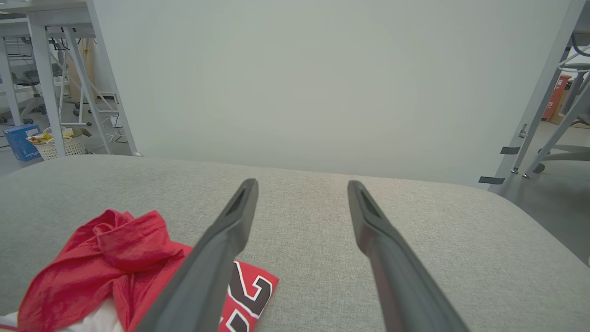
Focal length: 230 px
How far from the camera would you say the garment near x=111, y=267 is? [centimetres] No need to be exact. approximately 20 cm
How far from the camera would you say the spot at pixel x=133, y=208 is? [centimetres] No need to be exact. approximately 34 cm
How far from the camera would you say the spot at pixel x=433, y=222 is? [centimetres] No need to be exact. approximately 34 cm
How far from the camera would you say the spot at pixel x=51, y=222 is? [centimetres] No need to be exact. approximately 31 cm
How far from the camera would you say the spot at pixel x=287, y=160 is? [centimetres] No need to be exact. approximately 73 cm
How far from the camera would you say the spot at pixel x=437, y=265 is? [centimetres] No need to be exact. approximately 27 cm
